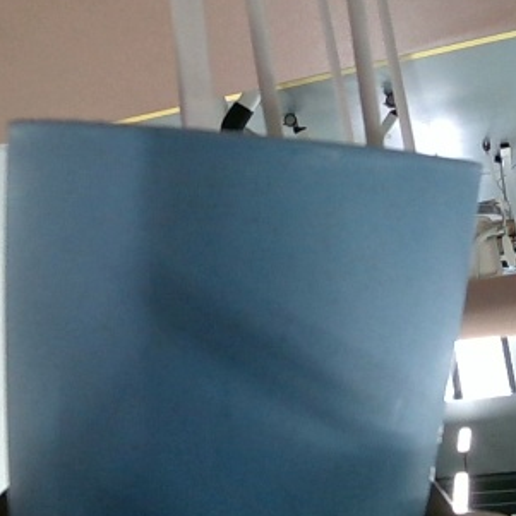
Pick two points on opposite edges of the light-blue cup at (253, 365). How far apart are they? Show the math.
Physical size ≈ 6.4 cm
Edges: (7, 365), (448, 365)
Apparent size = 448 − 7 = 441 px
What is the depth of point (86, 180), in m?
0.081
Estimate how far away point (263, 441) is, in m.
0.084
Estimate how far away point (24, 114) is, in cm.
45.8
